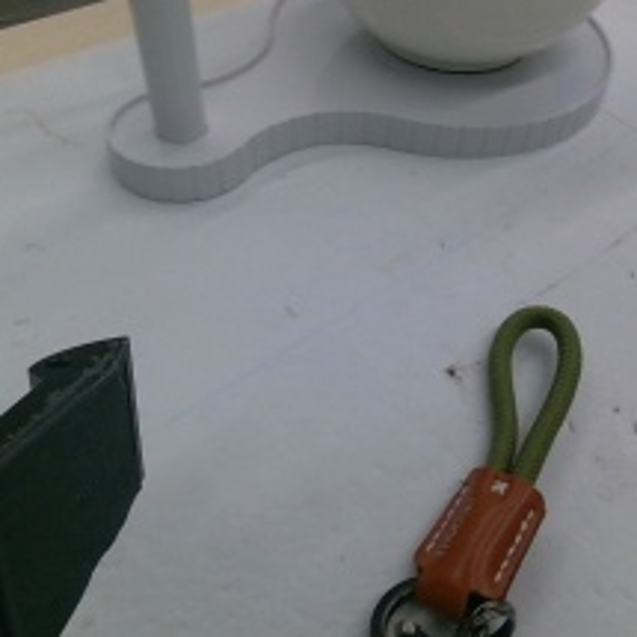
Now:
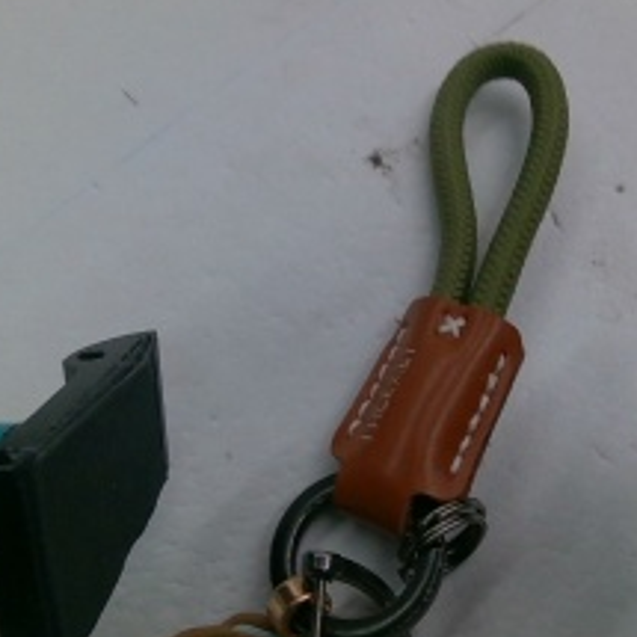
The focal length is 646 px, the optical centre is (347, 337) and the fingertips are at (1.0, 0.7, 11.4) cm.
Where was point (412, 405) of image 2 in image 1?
[472, 535]
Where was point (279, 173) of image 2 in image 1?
[385, 373]
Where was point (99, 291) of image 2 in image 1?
[260, 437]
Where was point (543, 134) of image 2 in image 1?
[566, 364]
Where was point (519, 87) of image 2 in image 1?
[550, 335]
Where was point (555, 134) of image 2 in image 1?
[573, 365]
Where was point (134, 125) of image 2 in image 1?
[291, 330]
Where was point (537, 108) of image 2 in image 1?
[562, 348]
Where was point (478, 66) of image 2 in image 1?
[523, 319]
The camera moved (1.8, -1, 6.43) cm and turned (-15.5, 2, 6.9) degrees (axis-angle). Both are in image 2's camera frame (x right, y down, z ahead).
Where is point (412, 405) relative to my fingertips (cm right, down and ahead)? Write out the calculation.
Match in image 1: (472, 535)
Lens distortion: small
With the camera's turn undone = (472, 535) rotated by (15.5, -2, -6.9) degrees = (456, 340)
Parallax in y = 340 − 405 = -65 px
Pixels from centre = 340 − 337 = 3 px
Depth = (focal length × move down − pixels from centre × move ahead) / parallax = (646 × (-1) − 3 × 6.43) / (-65) = (-646 − 19.29) / (-65) = -665.29 / (-65) = 10.2 cm
Right of the camera = (x − centre x) × depth / focal length = (412 − 347) × 10.2 / 646 = 1.0 cm
Down from the camera = (y − centre y) × depth / focal length = (405 − 337) × 10.2 / 646 = 1.1 cm
Offset = (right, down, depth) − fingertips = (1.0, 1.1, 10.2) − (1.0, 0.7, 11.4) = (0.0, 0.4, -1.2) cm
Would the fingertips close on that exact spot? yes
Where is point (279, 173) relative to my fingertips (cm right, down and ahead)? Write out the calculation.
Match in image 1: (385, 373)
Lens distortion: small
With the camera's turn undone = (385, 373) rotated by (15.5, -2, -6.9) degrees = (356, 193)
Parallax in x = 356 − 279 = 77 px
Pixels from centre = 356 − 347 = 9 px
Depth = (focal length × move right − pixels from centre × move ahead) / parallax = (646 × 1.8 − 9 × 6.43) / 77 = (1162.8 − 57.87) / 77 = 1104.93 / 77 = 14.3 cm
Right of the camera = (x − centre x) × depth / focal length = (279 − 347) × 14.3 / 646 = -1.5 cm
Down from the camera = (y − centre y) × depth / focal length = (173 − 337) × 14.3 / 646 = -3.6 cm
Offset = (right, down, depth) − fingertips = (-1.5, -3.6, 14.3) − (1.0, 0.7, 11.4) = (-2.5, -4.3, 2.9) cm
Would the fingertips close on that exact spot? no
